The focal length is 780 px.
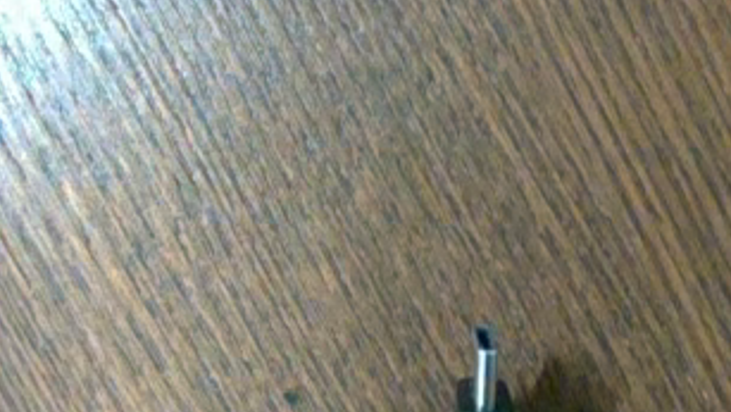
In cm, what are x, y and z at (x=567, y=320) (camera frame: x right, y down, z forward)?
(2.6, 1.4, 9.5)

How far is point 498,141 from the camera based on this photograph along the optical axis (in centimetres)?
9.8

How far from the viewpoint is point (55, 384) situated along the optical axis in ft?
0.349

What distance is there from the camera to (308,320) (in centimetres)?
10.1

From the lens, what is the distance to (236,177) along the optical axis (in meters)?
0.104

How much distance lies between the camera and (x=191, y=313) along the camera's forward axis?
0.104 m

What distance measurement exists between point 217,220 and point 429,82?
0.032 metres

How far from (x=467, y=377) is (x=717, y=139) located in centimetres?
4.4

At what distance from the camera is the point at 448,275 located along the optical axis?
0.321 ft

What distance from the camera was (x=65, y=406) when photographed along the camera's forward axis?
0.106 meters

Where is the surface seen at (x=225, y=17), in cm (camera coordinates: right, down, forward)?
(-1.7, -2.4, 10.5)

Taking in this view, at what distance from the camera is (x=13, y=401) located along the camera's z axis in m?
0.107

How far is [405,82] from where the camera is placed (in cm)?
10.0

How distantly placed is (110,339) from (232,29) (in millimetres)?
43

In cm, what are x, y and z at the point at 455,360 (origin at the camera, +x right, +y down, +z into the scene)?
(1.2, 2.0, 9.7)

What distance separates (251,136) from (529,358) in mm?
45
